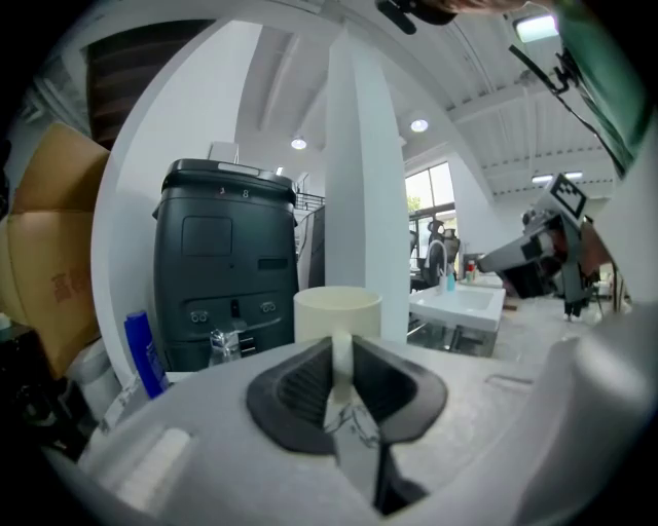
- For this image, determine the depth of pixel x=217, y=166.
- 37.4 cm
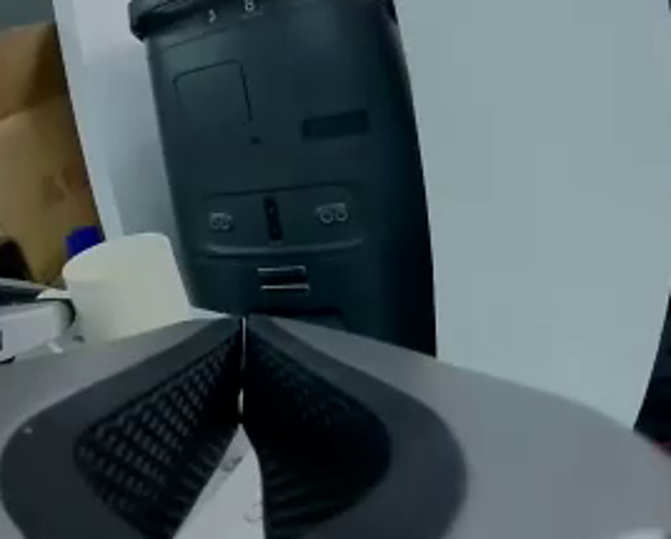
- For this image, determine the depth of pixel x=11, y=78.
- 65.2 cm
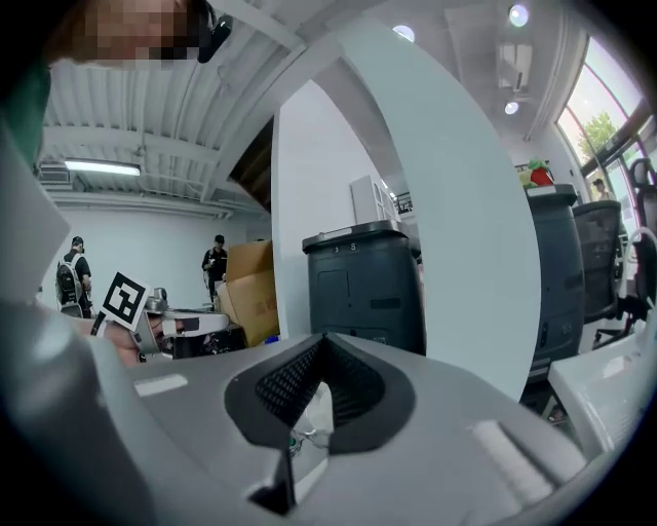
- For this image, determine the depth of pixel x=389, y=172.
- 557.7 cm
